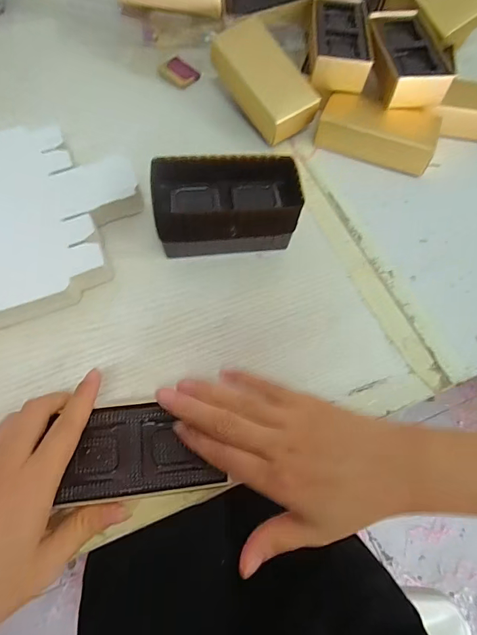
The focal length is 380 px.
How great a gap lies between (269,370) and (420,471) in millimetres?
120

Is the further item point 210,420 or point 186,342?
point 186,342

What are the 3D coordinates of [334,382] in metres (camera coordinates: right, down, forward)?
(0.072, 0.050, 0.292)

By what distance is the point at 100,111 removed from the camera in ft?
1.276

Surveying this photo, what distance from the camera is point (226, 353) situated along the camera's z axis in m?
0.299

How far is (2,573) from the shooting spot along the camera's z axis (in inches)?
7.63

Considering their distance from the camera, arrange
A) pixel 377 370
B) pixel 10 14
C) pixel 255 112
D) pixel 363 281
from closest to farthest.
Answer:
pixel 377 370
pixel 363 281
pixel 255 112
pixel 10 14

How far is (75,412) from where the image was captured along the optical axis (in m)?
0.234

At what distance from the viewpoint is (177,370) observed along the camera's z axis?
0.954 ft

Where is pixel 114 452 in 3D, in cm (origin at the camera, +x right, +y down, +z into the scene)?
(-7.7, 8.4, 23.9)

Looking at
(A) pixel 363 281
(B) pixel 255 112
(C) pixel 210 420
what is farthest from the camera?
(B) pixel 255 112

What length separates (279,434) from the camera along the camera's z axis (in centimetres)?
22.2

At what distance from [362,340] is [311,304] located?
0.050 metres

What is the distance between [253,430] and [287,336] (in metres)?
0.104

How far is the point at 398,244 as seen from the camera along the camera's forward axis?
0.350m

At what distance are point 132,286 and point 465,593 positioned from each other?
100.7 cm

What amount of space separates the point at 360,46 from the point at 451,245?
22.0cm

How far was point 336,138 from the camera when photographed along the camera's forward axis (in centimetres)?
39.2

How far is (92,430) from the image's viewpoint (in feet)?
0.784

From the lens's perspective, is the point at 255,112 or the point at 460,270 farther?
the point at 255,112

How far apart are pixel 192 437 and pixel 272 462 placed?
2.00 inches

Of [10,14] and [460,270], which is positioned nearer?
[460,270]

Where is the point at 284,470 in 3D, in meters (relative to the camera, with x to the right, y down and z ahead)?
(0.026, 0.086, 0.217)
